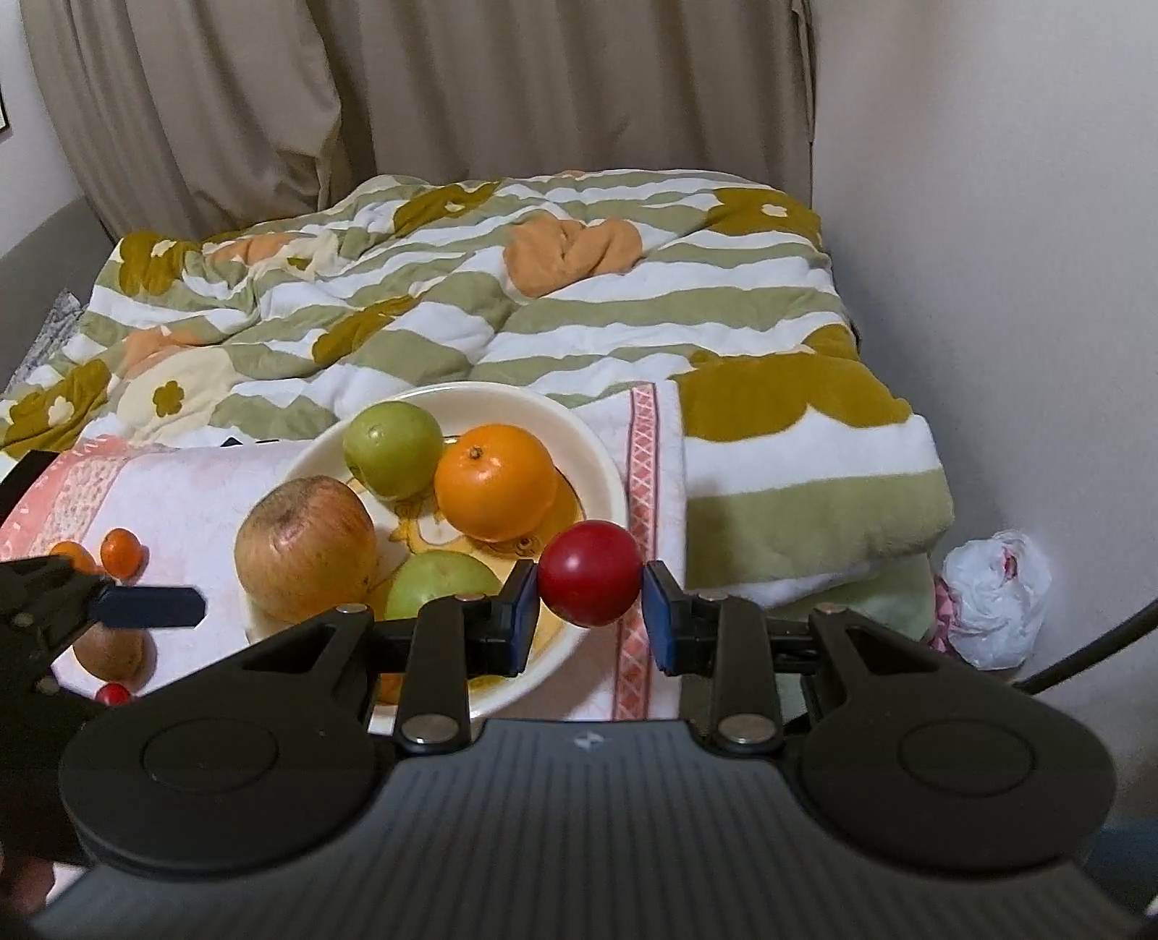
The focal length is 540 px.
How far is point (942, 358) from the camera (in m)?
0.65
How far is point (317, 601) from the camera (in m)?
0.21
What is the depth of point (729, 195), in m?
0.91
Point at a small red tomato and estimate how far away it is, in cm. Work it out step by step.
Position in the image: (588, 569)
Endpoints: (590, 520), (590, 627)
Apparent size = 627 - 520 = 107 px
Physical size ≈ 2.8 cm
Distance = focal length × physical size / apparent size = 540 × 2.8 / 107 = 14.1 cm
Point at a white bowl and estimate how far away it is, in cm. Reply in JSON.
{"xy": [460, 406], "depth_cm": 31.0}
